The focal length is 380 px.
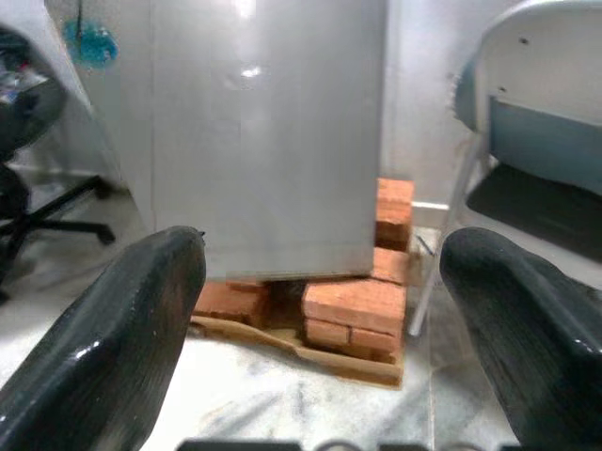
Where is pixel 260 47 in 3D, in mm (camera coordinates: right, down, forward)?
(-64, -259, 554)

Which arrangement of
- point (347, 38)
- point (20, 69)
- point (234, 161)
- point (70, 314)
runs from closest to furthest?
point (70, 314) < point (347, 38) < point (234, 161) < point (20, 69)

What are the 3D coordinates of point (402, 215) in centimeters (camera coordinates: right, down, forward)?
(24.9, -2.7, 98.1)

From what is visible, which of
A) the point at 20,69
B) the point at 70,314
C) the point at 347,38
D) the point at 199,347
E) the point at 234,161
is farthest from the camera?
the point at 20,69

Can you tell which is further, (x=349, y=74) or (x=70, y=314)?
(x=349, y=74)

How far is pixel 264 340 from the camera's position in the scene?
91.1 centimetres

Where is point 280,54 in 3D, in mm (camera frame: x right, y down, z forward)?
(-34, -250, 558)

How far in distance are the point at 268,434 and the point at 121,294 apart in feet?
2.683

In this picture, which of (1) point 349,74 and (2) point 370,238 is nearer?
(1) point 349,74

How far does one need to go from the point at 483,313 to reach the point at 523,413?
20 mm

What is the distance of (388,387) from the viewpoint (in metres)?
0.824

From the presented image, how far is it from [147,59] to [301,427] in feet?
2.388

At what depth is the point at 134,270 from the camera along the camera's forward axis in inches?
2.78

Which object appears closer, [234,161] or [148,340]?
[148,340]

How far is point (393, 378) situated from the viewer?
32.91 inches

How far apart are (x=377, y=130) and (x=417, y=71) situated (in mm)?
407

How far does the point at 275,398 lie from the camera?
82.5 cm

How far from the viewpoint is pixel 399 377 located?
2.744 ft

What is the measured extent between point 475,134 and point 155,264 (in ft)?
2.375

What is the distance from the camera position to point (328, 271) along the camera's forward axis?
835 mm

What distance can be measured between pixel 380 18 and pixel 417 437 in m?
0.740

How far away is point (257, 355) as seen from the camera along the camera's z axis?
0.902 m

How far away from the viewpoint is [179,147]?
67.6 cm
